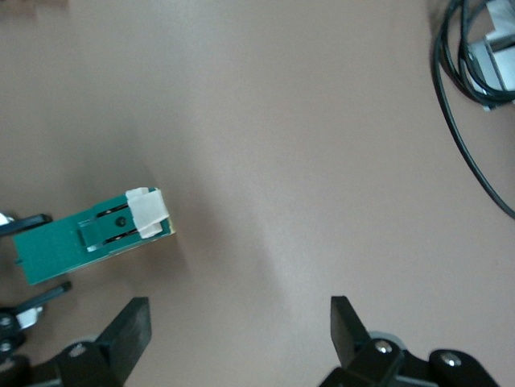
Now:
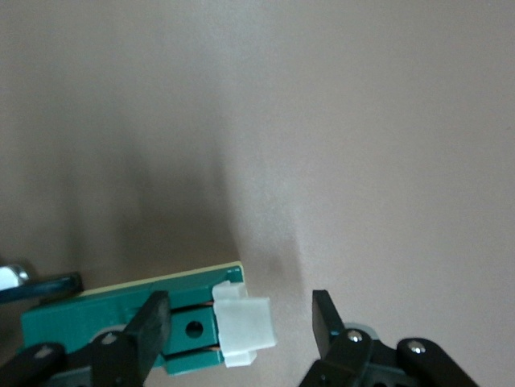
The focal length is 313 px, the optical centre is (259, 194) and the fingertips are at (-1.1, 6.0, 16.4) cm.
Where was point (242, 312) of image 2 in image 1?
[144, 201]
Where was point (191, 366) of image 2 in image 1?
[123, 244]
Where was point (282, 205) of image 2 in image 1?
[186, 146]
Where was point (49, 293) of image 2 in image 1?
[29, 225]
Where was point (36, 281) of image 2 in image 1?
[19, 220]
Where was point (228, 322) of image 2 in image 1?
[137, 209]
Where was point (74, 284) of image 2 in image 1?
[44, 218]
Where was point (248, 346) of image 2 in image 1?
[151, 221]
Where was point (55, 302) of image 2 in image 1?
[33, 227]
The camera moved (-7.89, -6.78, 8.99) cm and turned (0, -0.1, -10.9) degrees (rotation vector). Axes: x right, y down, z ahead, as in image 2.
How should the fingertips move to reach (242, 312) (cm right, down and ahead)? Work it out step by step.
Match in image 1: (144, 201)
Lens distortion: small
Without the rotation = (144, 201) rotated by (0, 0.1, 10.9) degrees = (145, 179)
Parallax in y = 179 − 312 = -133 px
Pixels from centre = 179 − 194 = -15 px
Depth = (focal length × move down − pixels from centre × move ahead) / parallax = (313 × (-6.78) − (-15) × 8.99) / (-133) = (-2122.14 − (-134.85)) / (-133) = -1987.29 / (-133) = 14.9 cm
Right of the camera = (x − centre x) × depth / focal length = (242 − 259) × 14.9 / 313 = -0.8 cm
Down from the camera = (y − centre y) × depth / focal length = (312 − 194) × 14.9 / 313 = 5.6 cm
From the fingertips = (right, down, depth) − fingertips = (-0.8, 5.6, 14.9) − (-1.1, 6.0, 16.4) = (0.3, -0.4, -1.5) cm
Would the fingertips close on that exact spot? yes
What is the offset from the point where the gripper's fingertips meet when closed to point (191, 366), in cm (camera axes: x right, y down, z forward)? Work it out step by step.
Match in image 1: (123, 244)
Lens distortion: small
Without the rotation = (123, 244) rotated by (0, 0.1, 10.9) degrees = (117, 217)
Parallax in y = 217 − 366 = -149 px
Pixels from centre = 217 − 194 = 23 px
Depth = (focal length × move down − pixels from centre × move ahead) / parallax = (313 × (-6.78) − 23 × 8.99) / (-149) = (-2122.14 − 206.77) / (-149) = -2328.91 / (-149) = 15.6 cm
Right of the camera = (x − centre x) × depth / focal length = (191 − 259) × 15.6 / 313 = -3.4 cm
Down from the camera = (y − centre y) × depth / focal length = (366 − 194) × 15.6 / 313 = 8.6 cm
From the fingertips = (right, down, depth) − fingertips = (-3.4, 8.6, 15.6) − (-1.1, 6.0, 16.4) = (-2.3, 2.6, -0.8) cm
Would the fingertips close on that exact spot? no
